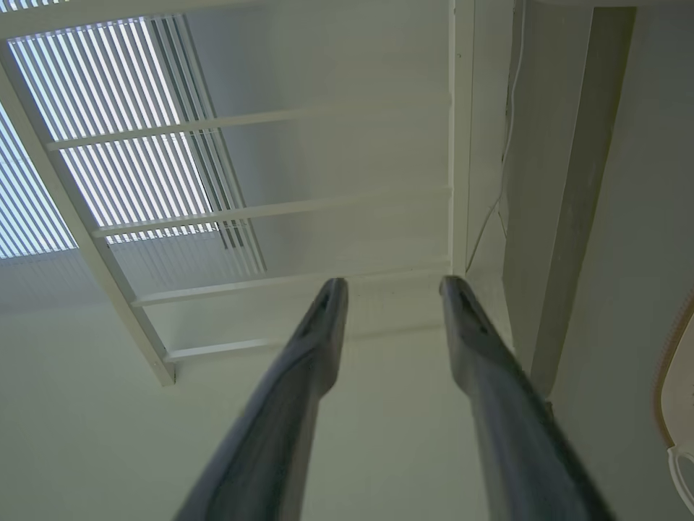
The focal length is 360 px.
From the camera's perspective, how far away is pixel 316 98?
0.911 metres

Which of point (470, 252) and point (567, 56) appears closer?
point (567, 56)

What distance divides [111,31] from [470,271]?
1031mm

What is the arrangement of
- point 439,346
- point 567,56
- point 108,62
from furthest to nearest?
point 439,346, point 108,62, point 567,56

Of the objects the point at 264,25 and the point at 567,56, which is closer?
the point at 567,56

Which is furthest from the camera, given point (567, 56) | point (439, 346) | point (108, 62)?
point (439, 346)

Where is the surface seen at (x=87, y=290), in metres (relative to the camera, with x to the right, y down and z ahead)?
(-0.836, 0.098, 1.205)

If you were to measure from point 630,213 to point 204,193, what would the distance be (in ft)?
3.024

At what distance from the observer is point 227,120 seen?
722mm

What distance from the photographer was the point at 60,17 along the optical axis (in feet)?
2.079

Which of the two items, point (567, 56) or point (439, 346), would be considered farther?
point (439, 346)

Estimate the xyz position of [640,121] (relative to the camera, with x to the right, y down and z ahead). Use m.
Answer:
(0.466, -0.223, 0.504)

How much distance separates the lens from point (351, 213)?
104.9cm

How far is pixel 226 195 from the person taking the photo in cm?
92.1

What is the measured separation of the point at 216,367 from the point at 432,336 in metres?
0.645

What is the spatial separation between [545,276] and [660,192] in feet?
0.986

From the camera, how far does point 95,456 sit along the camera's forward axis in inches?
40.79

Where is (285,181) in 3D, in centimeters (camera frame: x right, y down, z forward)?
(-17.1, -22.5, 102.3)

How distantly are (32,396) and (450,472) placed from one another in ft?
4.133

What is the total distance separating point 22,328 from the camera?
3.956 ft

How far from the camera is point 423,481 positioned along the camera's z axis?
0.919m

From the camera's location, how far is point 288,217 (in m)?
1.051

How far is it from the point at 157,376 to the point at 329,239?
2.098ft
